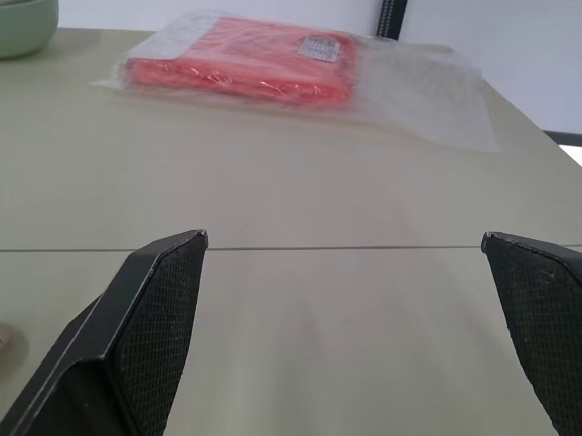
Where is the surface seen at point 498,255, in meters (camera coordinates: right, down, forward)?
(0.049, 0.009, 0.094)

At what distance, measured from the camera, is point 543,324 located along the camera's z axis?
0.077 m

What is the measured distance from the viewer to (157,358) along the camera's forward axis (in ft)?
0.226

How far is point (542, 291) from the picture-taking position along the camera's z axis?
78 mm

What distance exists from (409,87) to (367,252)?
0.264 m

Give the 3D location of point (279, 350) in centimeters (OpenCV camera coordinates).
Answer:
(-0.5, 5.7, 17.1)

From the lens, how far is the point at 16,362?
156mm

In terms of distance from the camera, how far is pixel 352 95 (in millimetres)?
399

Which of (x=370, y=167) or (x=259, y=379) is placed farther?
(x=370, y=167)

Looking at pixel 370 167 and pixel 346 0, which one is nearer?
pixel 370 167

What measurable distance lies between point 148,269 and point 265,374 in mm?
108

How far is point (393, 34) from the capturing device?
82.6 centimetres

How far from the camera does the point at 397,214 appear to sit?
0.264 m

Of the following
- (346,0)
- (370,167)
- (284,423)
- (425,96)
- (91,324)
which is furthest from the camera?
(346,0)

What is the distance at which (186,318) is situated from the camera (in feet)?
0.274

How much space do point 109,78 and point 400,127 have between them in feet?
0.943

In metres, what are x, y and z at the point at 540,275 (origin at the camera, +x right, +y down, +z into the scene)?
(0.049, 0.011, 0.078)

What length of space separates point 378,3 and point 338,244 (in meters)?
0.723

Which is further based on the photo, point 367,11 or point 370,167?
point 367,11

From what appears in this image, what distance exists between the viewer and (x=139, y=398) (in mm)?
63

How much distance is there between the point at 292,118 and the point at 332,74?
0.287 ft

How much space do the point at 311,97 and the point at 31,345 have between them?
30.5 cm

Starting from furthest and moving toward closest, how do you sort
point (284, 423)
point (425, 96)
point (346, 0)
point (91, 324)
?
point (346, 0) → point (425, 96) → point (284, 423) → point (91, 324)
